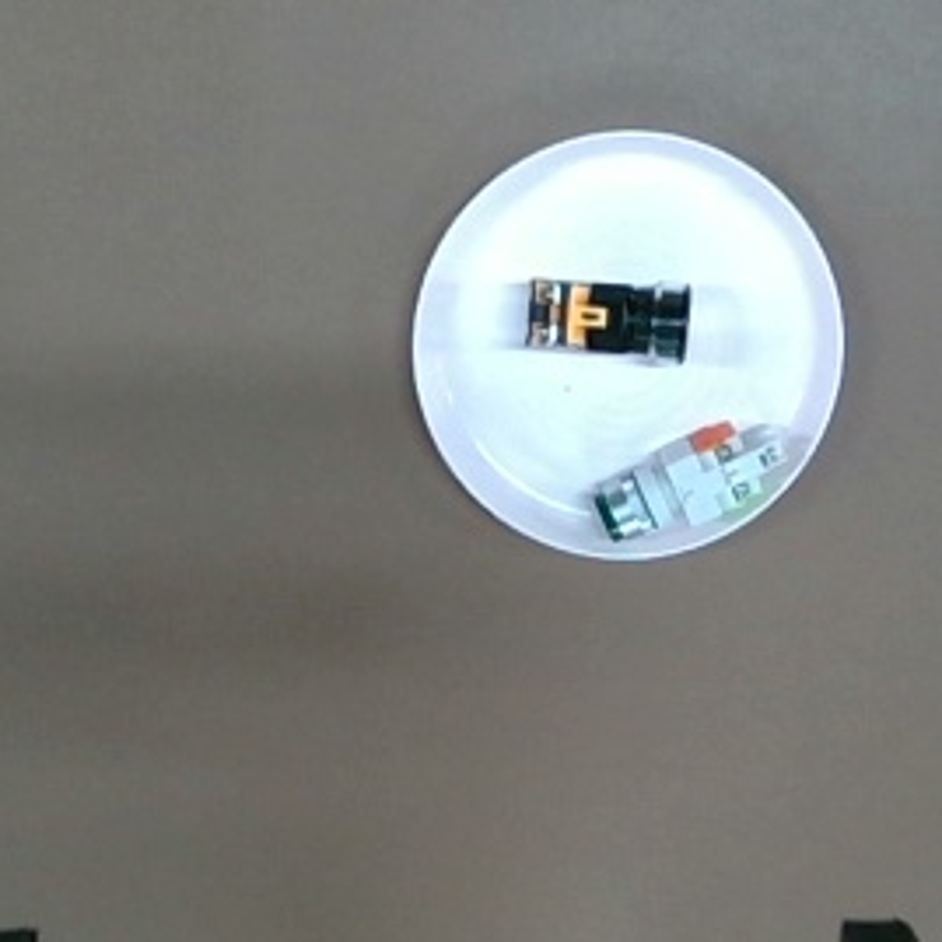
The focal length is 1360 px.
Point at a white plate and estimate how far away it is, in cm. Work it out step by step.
Position in the image: (618, 204)
Endpoints: (414, 344), (842, 344)
Span in pixels = 842 − 414 = 428 px
True span ≈ 18.5 cm
Distance from the camera = focal length × true span ÷ span in pixels = 1360 × 18.5 ÷ 428 = 58.8 cm
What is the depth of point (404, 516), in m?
0.61
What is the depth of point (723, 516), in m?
0.58
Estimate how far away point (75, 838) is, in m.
0.65
